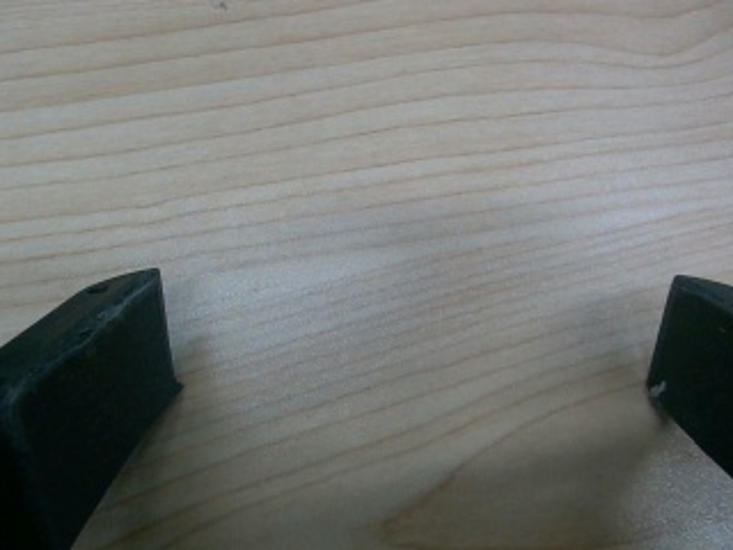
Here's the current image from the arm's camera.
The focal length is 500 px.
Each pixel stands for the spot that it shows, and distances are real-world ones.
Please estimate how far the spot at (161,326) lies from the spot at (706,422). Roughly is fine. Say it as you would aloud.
Eighty-seven millimetres.
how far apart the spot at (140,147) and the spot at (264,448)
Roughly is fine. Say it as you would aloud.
Seventy-eight millimetres.
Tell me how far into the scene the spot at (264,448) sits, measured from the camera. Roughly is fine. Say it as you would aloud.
Ninety-two millimetres.
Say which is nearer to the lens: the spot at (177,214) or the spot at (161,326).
The spot at (161,326).
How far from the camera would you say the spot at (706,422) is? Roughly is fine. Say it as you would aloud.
Seventy-six millimetres.
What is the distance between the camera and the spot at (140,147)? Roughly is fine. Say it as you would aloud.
One hundred twenty-one millimetres.
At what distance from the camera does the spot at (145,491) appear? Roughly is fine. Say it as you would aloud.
Eighty-nine millimetres.
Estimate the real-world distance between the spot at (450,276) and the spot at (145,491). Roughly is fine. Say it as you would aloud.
Seventy-two millimetres.
